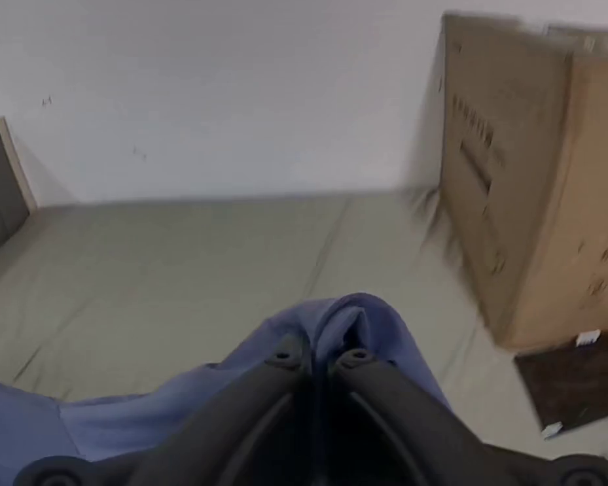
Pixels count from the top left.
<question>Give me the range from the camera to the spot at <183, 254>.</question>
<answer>The spot at <183, 254> sits about 91.8 centimeters away.</answer>
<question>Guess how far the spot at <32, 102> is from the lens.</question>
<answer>Depth: 101.2 centimeters.</answer>
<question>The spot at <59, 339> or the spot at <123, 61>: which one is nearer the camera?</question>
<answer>It's the spot at <59, 339>.</answer>
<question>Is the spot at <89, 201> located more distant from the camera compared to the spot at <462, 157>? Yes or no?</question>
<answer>Yes</answer>
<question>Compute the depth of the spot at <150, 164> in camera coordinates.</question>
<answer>Somewhere near 111.2 centimeters.</answer>
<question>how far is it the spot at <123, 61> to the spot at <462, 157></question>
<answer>Straight line: 97.3 centimeters.</answer>
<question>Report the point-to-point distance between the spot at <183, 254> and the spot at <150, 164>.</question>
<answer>Estimated: 38.7 centimeters.</answer>
